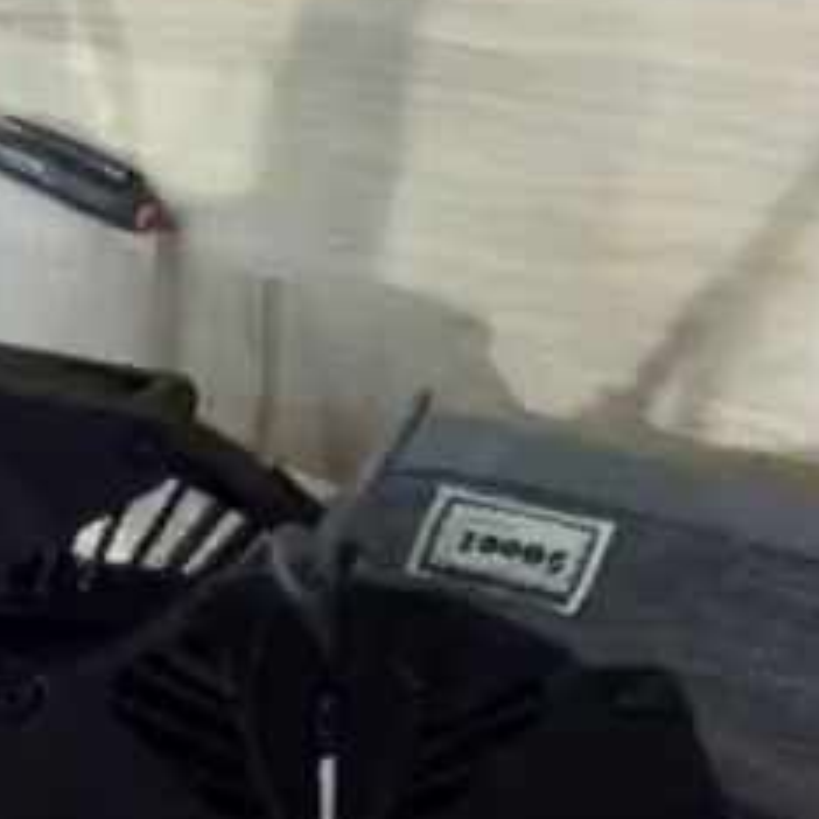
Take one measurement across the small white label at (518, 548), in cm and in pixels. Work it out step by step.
Real size ≈ 3.5 cm
Edges: (425, 523), (598, 570)
Apparent size = √((598 - 425)² + (570 - 523)²) = 179 px
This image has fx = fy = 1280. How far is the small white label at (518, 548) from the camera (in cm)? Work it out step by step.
Distance from the camera = focal length × real size / apparent size = 1280 × 3.5 / 179 = 25.0 cm
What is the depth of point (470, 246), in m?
0.284
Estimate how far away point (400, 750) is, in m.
0.143
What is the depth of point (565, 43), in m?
0.264
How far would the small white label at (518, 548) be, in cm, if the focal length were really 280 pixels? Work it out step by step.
Distance from the camera = focal length × real size / apparent size = 280 × 3.5 / 179 = 5.5 cm
